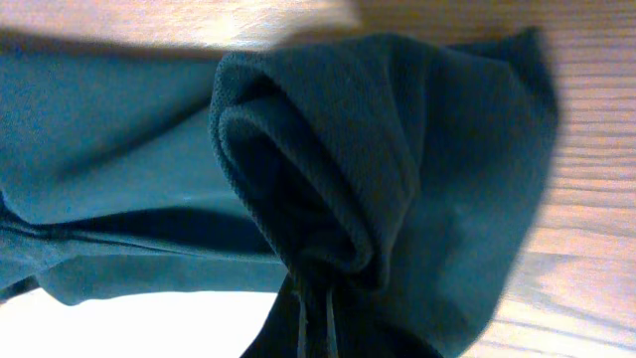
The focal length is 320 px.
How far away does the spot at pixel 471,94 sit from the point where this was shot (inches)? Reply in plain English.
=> Measured from the camera, the spot at pixel 471,94 is 5.3 in away.
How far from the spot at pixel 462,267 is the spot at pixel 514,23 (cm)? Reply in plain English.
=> distance from the spot at pixel 514,23 to the spot at pixel 462,267 is roughly 11.9 cm
